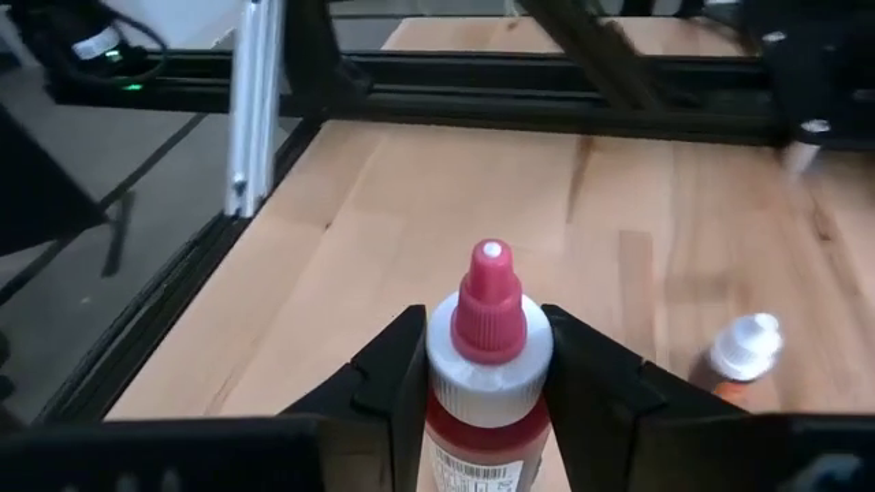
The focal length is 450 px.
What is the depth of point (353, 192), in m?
0.296
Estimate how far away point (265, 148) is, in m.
0.291
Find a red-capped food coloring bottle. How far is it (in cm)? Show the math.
Position in the image: (490, 335)
Opposite edges: (431, 365), (547, 365)
Apparent size = 547 − 431 = 116 px
True size ≈ 2.2 cm
Depth = focal length × true size / apparent size = 450 × 2.2 / 116 = 8.5 cm
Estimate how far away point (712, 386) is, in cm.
16.5
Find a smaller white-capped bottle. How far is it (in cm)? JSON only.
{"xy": [740, 360], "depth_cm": 14.7}
